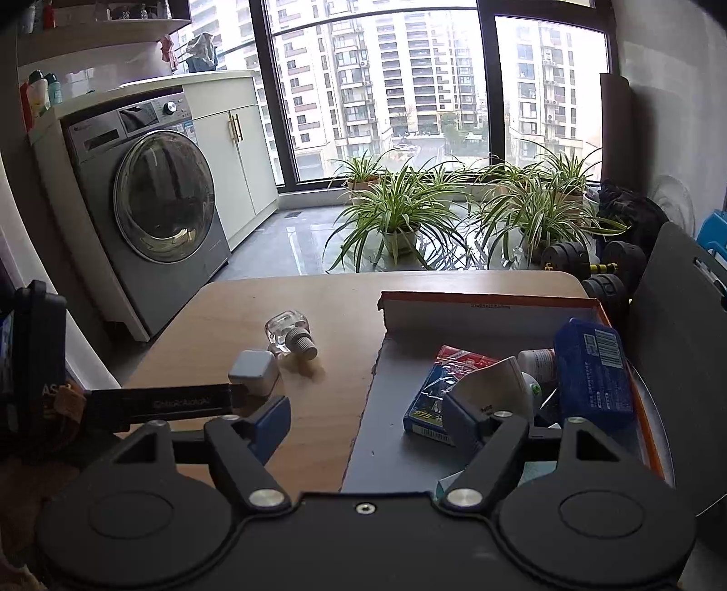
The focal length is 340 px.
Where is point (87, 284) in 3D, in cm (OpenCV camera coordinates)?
(-103.6, -13.0, 92.7)

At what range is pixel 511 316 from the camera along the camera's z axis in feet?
1.05

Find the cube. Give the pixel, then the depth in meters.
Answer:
[252, 369], 0.313 meters

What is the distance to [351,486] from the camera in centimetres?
23.4

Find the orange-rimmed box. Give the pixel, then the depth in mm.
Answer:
(490, 305), 322 mm

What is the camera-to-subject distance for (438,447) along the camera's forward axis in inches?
9.89

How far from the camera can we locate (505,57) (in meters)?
1.22

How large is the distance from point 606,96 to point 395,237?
118.7cm

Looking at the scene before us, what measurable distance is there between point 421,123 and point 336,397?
174.1cm

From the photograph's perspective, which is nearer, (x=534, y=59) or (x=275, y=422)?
(x=275, y=422)

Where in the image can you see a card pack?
(435, 390)

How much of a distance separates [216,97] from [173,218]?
0.70 metres

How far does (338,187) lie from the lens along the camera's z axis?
1.88 meters

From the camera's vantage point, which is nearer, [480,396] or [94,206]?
[480,396]

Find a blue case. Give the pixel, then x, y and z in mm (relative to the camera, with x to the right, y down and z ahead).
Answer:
[591,368], at (171, 37, 216)

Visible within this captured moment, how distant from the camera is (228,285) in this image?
1.704 ft

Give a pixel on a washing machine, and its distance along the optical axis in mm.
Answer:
[154, 195], 971 mm

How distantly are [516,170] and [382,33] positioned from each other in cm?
101.8

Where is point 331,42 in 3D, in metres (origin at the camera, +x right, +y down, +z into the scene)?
(-0.199, -1.519, 1.383)

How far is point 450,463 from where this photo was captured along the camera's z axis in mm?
238

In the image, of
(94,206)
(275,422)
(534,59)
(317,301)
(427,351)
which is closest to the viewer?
(275,422)

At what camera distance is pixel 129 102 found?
76.5cm
